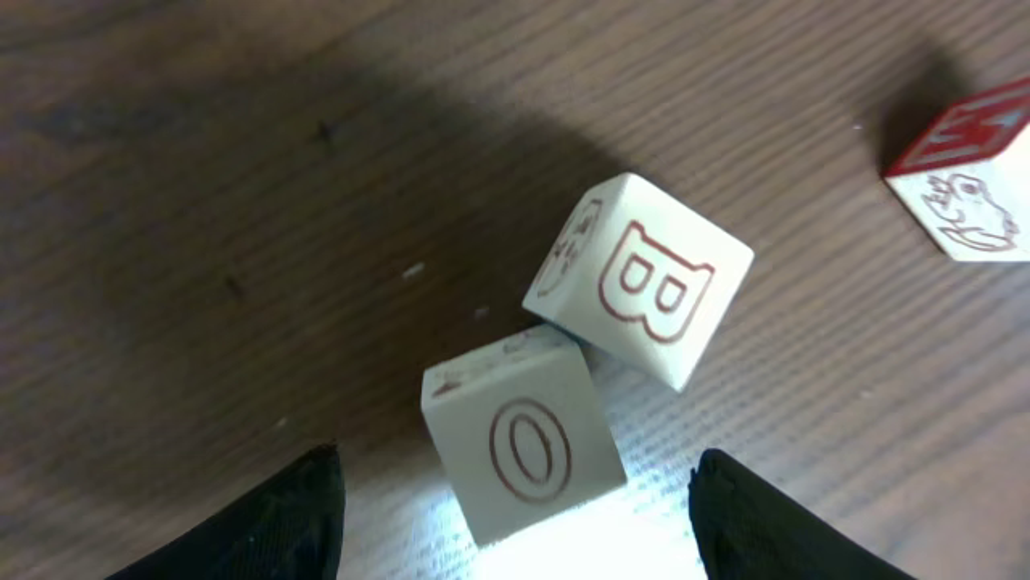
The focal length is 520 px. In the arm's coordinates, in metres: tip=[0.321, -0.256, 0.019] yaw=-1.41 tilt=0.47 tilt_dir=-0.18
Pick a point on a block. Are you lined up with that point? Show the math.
Block: pixel (520, 434)
Going straight down, the gripper lands at: (513, 476)
Gap right in the image ~ 0.000 m
Gap up in the image ~ 0.008 m
Image right, in the arm's axes = (cos(yaw), sin(yaw)) = (cos(-1.41), sin(-1.41)) = (0.160, -0.987)
Image up, in the arm's axes = (-sin(yaw), cos(yaw)) = (0.987, 0.160)
Move = gap right * image right + gap up * image up = 0.000 * (0.160, -0.987) + 0.008 * (0.987, 0.160) = (0.008, 0.001) m
Target = tip + move = (0.321, -0.256) + (0.008, 0.001) = (0.329, -0.255) m
Length of the move = sqrt(0.008**2 + 0.001**2) = 0.008 m
Lined up (within 0.02 m)? 0.008 < 0.02, so yes
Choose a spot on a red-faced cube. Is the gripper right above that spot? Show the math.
Red-faced cube: pixel (956, 178)
Going straight down, the gripper lands at: (513, 476)
Gap right in the image ~ 0.102 m
Gap up in the image ~ 0.060 m
Image right, in the arm's axes = (cos(yaw), sin(yaw)) = (cos(-1.41), sin(-1.41)) = (0.160, -0.987)
Image up, in the arm's axes = (-sin(yaw), cos(yaw)) = (0.987, 0.160)
Move = gap right * image right + gap up * image up = 0.102 * (0.160, -0.987) + 0.060 * (0.987, 0.160) = (0.076, -0.091) m
Target = tip + move = (0.321, -0.256) + (0.076, -0.091) = (0.397, -0.347) m
Length of the move = sqrt(0.076**2 + (-0.091)**2) = 0.119 m
Lined up (within 0.02 m)? 0.119 >= 0.02, so no
